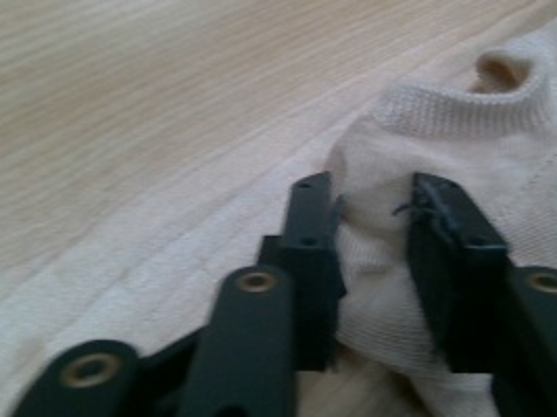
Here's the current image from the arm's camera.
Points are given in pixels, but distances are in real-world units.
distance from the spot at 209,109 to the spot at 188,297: 4.9 cm
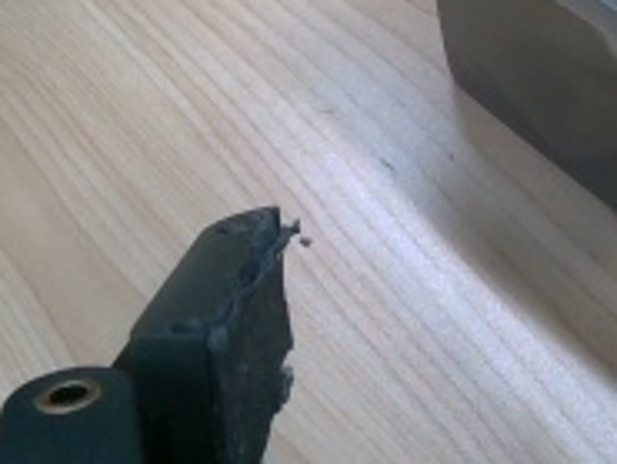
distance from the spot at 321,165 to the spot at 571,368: 8.3 cm
